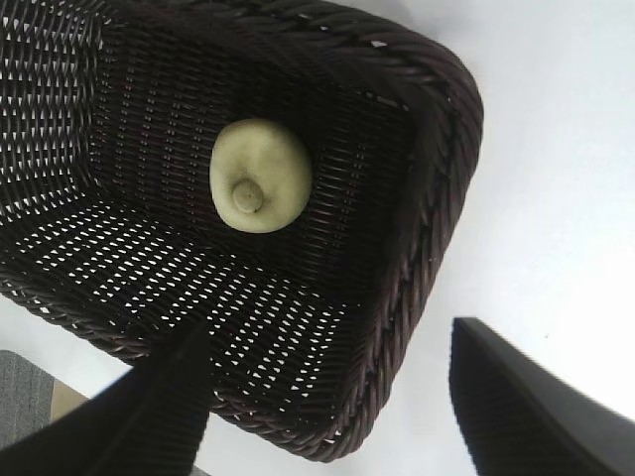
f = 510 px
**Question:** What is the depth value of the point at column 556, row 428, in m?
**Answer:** The point at column 556, row 428 sits about 0.074 m away.

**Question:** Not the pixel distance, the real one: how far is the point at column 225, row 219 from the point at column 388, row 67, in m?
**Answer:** About 0.149 m.

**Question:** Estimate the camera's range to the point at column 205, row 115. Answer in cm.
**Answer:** It's 31.6 cm away.

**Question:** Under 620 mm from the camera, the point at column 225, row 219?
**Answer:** Yes

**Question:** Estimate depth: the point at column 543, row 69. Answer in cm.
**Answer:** That's 26.0 cm.

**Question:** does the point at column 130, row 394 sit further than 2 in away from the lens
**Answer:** Yes

